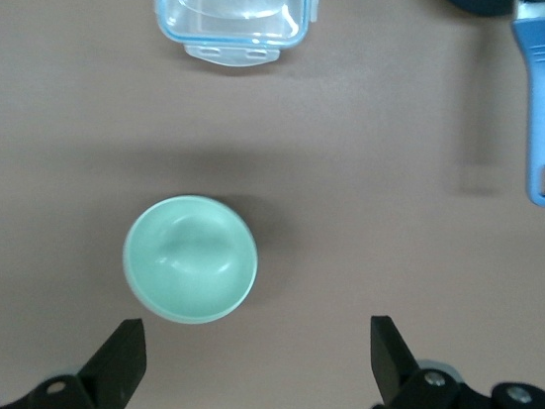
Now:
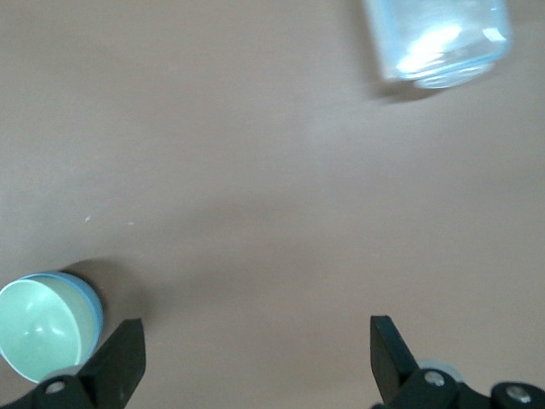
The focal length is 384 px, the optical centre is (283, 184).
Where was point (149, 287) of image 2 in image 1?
out of view
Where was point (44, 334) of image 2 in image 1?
out of view
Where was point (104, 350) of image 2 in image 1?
on the gripper
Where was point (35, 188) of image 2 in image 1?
out of view
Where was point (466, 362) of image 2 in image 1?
[199, 385]
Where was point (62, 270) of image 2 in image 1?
out of view
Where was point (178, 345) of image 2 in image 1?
out of view
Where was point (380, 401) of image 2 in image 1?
on the gripper
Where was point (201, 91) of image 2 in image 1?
out of view
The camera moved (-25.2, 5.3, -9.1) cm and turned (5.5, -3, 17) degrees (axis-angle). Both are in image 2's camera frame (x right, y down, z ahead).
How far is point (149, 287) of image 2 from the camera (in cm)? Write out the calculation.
In image 1: out of view, so can't triangulate
Depth by eye ≈ 53.0 cm
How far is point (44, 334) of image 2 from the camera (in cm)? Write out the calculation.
In image 1: out of view, so can't triangulate
Depth by eye ≈ 48.7 cm
